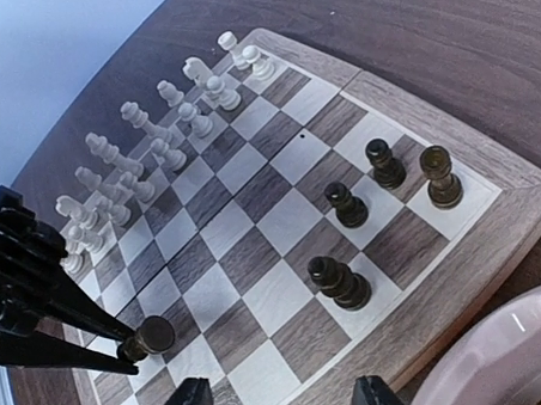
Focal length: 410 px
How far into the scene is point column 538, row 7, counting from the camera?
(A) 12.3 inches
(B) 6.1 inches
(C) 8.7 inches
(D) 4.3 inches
(C)

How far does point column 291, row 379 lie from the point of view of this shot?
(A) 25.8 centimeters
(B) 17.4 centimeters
(B)

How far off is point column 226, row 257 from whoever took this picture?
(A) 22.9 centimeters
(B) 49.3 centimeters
(A)

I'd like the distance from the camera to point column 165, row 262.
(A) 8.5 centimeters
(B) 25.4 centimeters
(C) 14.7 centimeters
(B)

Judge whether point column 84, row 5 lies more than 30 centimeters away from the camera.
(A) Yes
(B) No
(A)

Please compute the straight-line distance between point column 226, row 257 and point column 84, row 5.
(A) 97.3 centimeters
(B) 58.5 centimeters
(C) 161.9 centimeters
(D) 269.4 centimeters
(B)

